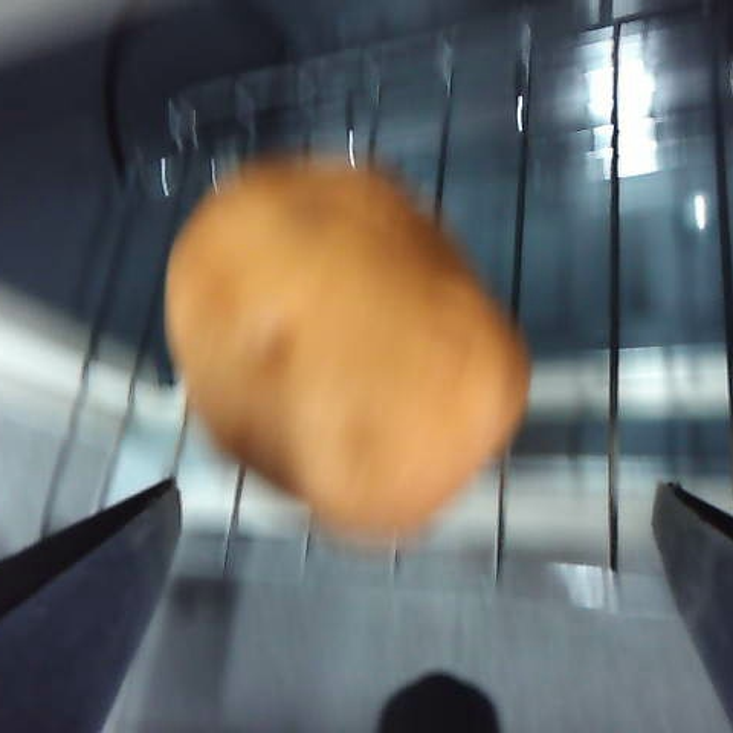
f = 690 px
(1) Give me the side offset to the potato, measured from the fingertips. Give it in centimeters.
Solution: left 1.3 centimetres
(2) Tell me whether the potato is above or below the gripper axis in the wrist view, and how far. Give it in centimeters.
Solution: up 3.9 centimetres
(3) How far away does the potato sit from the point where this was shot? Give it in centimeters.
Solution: 10.2 centimetres
